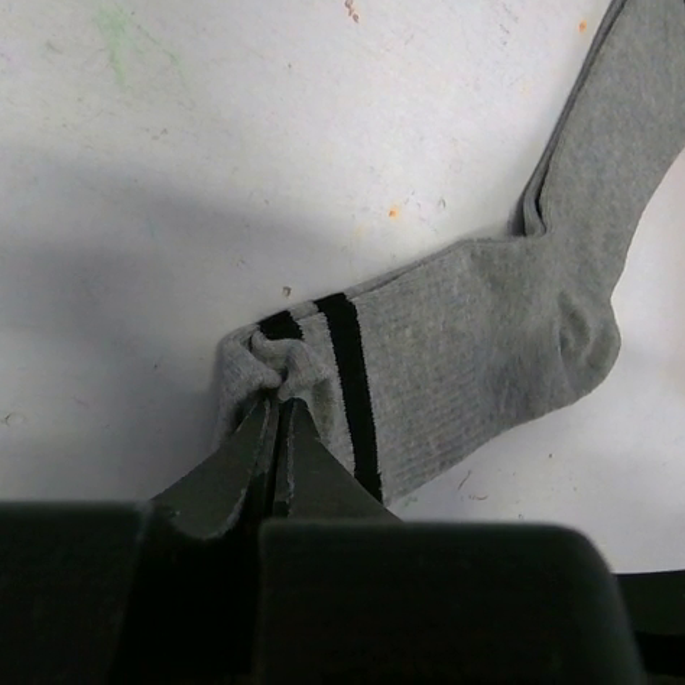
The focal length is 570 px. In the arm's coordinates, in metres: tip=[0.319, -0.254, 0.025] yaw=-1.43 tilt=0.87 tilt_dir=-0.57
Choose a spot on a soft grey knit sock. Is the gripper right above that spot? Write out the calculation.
Soft grey knit sock: at (455, 349)
Where the gripper would land: (255, 393)
Gap right in the picture ≈ 0.075 m
Gap up in the picture ≈ 0.003 m
Picture right, in the arm's axes = (cos(yaw), sin(yaw)) = (cos(-1.43), sin(-1.43)) = (0.140, -0.990)
Picture up, in the arm's axes = (-sin(yaw), cos(yaw)) = (0.990, 0.140)
Move = gap right × picture right + gap up × picture up = 0.075 × (0.140, -0.990) + 0.003 × (0.990, 0.140) = (0.013, -0.074) m
New position = tip + move = (0.319, -0.254) + (0.013, -0.074) = (0.332, -0.328) m
Distance to move = √(0.013² + (-0.074)²) = 0.075 m
Lined up (within 0.02 m)? 0.075 ≥ 0.02, so no
